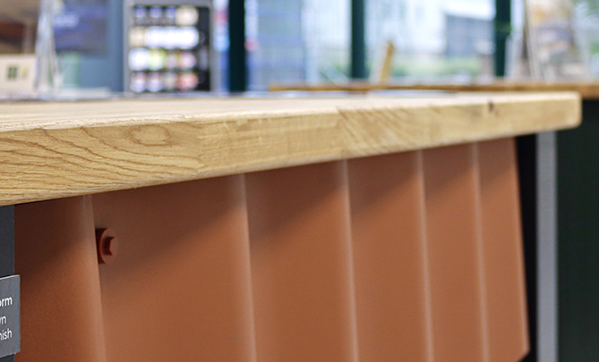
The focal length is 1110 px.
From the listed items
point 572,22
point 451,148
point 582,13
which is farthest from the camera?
point 582,13

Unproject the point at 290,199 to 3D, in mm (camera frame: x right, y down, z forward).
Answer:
(-8, 17, 994)

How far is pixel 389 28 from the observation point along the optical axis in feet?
29.7

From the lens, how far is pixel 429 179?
1315mm

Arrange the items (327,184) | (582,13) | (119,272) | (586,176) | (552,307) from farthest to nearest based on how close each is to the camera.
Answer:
(582,13), (586,176), (552,307), (327,184), (119,272)

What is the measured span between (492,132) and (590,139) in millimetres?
1502

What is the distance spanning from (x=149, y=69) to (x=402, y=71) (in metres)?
2.08

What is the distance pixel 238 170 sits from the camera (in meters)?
0.78

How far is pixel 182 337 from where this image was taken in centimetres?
81

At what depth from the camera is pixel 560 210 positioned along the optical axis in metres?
2.81

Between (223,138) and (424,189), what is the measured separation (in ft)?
1.90

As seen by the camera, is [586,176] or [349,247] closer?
[349,247]

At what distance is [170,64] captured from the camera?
851 cm

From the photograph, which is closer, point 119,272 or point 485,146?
point 119,272

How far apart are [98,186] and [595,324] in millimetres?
2369

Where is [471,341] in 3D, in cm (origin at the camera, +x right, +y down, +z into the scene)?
(22, 21, 143)

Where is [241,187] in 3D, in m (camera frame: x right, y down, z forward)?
(-0.04, 0.00, 0.86)

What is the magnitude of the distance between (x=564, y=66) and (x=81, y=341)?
12.2ft

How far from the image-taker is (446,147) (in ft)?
4.52

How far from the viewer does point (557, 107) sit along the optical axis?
168 cm

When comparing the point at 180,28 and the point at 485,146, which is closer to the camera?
the point at 485,146

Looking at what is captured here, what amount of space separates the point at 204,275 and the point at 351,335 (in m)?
0.25

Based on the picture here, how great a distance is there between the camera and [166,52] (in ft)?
27.8
